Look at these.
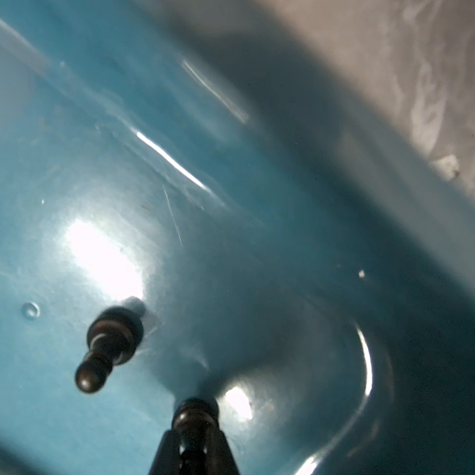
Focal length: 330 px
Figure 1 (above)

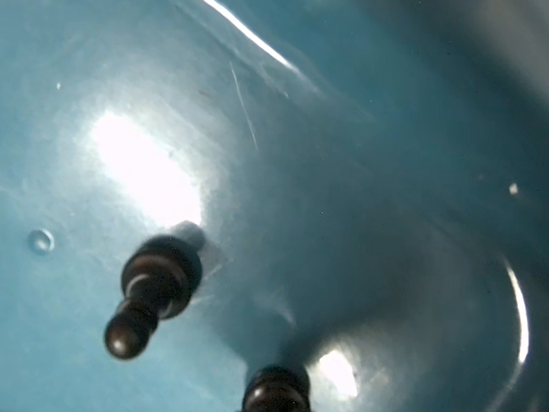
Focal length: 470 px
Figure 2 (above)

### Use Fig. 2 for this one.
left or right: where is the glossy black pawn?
Left

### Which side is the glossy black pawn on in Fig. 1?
Left

